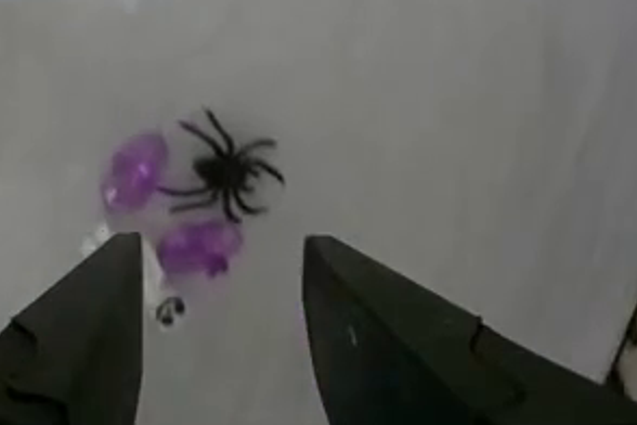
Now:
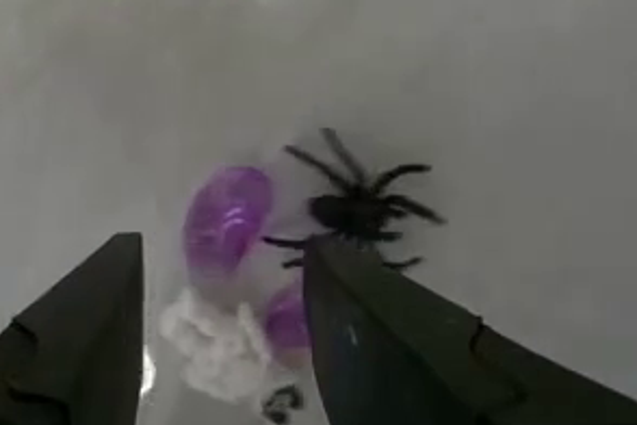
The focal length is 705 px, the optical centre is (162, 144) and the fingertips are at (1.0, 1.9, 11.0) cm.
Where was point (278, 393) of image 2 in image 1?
[166, 302]
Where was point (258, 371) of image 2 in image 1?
[153, 287]
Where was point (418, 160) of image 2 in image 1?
[269, 136]
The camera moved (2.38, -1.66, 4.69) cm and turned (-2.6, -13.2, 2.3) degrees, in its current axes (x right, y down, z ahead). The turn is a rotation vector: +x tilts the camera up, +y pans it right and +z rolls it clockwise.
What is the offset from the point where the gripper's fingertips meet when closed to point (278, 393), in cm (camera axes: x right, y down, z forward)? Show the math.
Same point in image 1: (166, 302)
Lens distortion: small
Without the rotation = (166, 302) rotated by (2.6, 13.2, -2.3) degrees = (337, 269)
Disparity in y = 269 - 393 = -124 px
Pixels from centre = 269 - 144 = 125 px
Depth = (focal length * move down - pixels from centre * move ahead) / disparity = (705 * (-1.66) - 125 * 4.69) / (-124) = (-1170.3 - 586.25) / (-124) = -1756.55 / (-124) = 14.2 cm
Right of the camera = (x - centre x) * depth / focal length = (278 - 162) * 14.2 / 705 = 2.3 cm
Down from the camera = (y - centre y) * depth / focal length = (393 - 144) * 14.2 / 705 = 5.0 cm
Offset = (right, down, depth) - fingertips = (2.3, 5.0, 14.2) - (1.0, 1.9, 11.0) = (1.3, 3.1, 3.2) cm
Is that point where the fingertips would close? no
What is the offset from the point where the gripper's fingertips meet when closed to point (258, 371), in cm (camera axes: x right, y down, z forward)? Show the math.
Same point in image 1: (153, 287)
Lens distortion: small
Without the rotation = (153, 287) rotated by (2.6, 13.2, -2.3) degrees = (323, 254)
Disparity in y = 254 - 371 = -117 px
Pixels from centre = 254 - 144 = 110 px
Depth = (focal length * move down - pixels from centre * move ahead) / disparity = (705 * (-1.66) - 110 * 4.69) / (-117) = (-1170.3 - 515.9) / (-117) = -1686.2 / (-117) = 14.4 cm
Right of the camera = (x - centre x) * depth / focal length = (258 - 162) * 14.4 / 705 = 2.0 cm
Down from the camera = (y - centre y) * depth / focal length = (371 - 144) * 14.4 / 705 = 4.6 cm
Offset = (right, down, depth) - fingertips = (2.0, 4.6, 14.4) - (1.0, 1.9, 11.0) = (1.0, 2.7, 3.4) cm
Is that point where the fingertips would close? no
